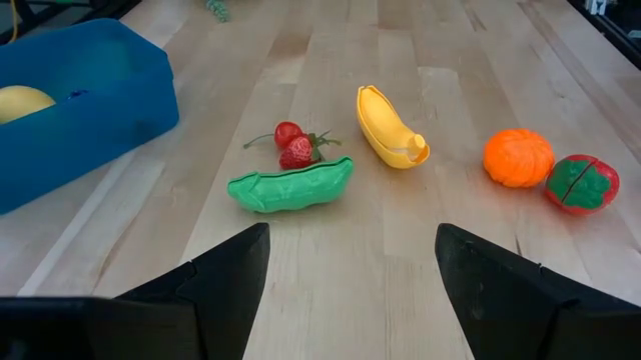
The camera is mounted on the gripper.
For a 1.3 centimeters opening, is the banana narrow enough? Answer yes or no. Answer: No.
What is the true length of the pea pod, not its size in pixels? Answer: 8.3 centimeters.
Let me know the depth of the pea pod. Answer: 22.8 centimeters.
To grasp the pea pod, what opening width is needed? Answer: 2.8 centimeters.
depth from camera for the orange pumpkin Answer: 24.5 centimeters.
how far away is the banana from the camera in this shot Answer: 25.2 centimeters.
